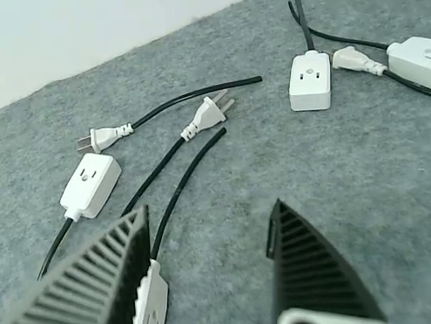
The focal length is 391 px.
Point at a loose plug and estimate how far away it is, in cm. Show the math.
Pixel: (205, 112)
Edges: (201, 106), (212, 126)
Apparent size = √((212 - 201)² + (126 - 106)²) = 23 px
Physical size ≈ 2.0 cm
Distance = focal length · physical size / apparent size = 391 · 2.0 / 23 = 34.0 cm
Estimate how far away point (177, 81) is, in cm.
39.5
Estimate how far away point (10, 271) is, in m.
0.297
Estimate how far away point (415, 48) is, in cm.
29.5
